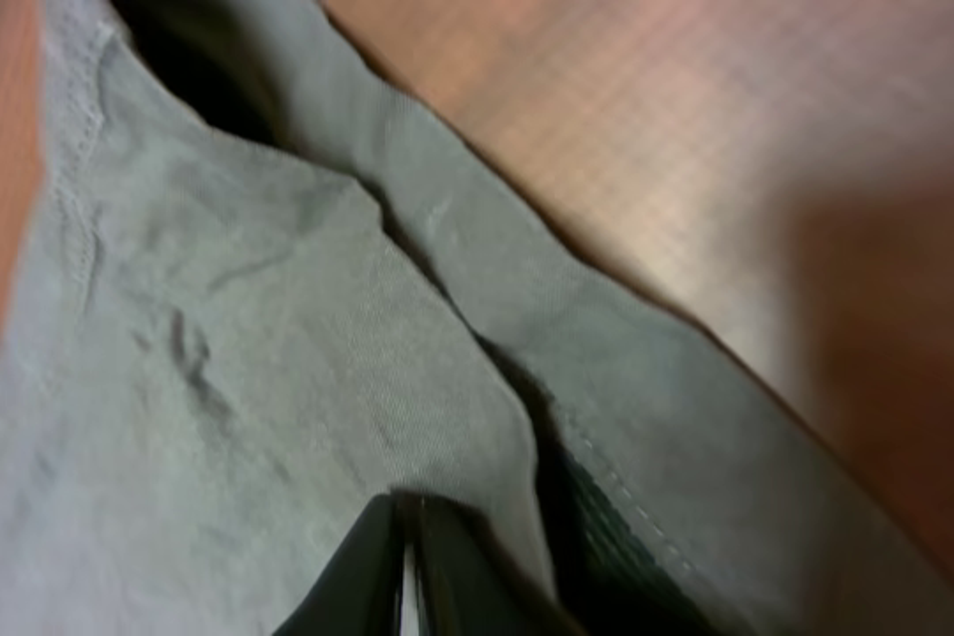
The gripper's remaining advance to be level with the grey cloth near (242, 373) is 3.9 cm.
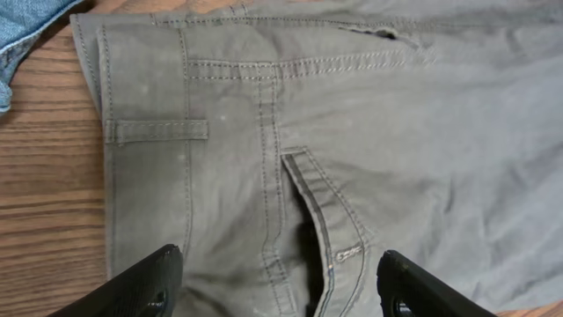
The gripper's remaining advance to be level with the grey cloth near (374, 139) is 14.6 cm.
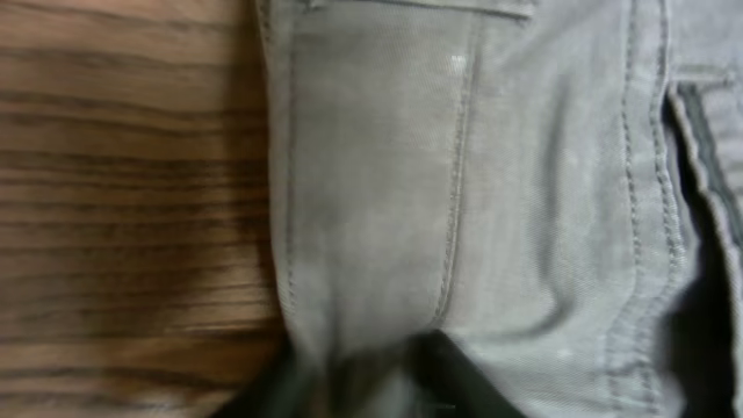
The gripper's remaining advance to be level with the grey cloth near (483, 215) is 2.8 cm.
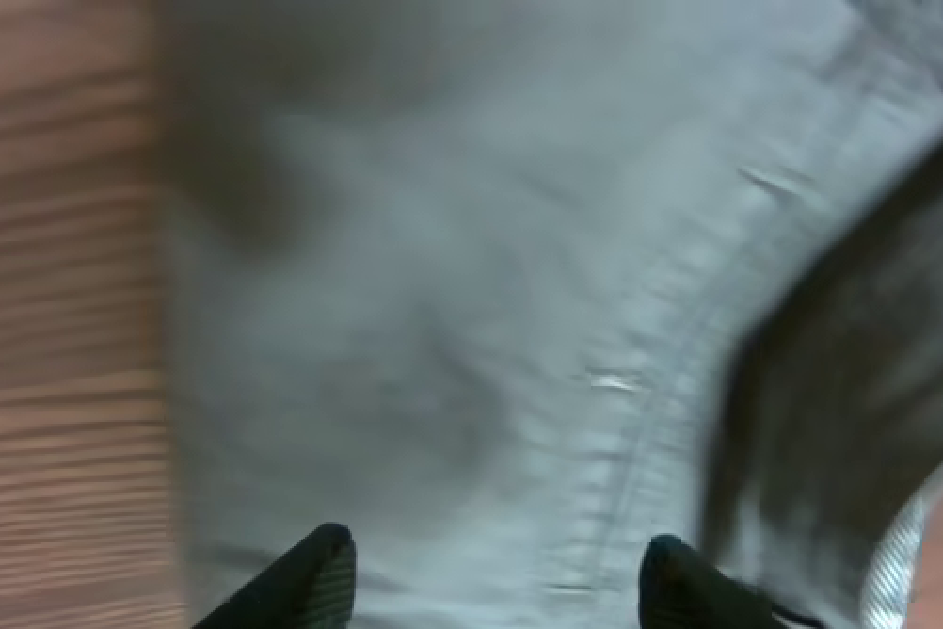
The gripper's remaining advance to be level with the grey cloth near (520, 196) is 10.9 cm.
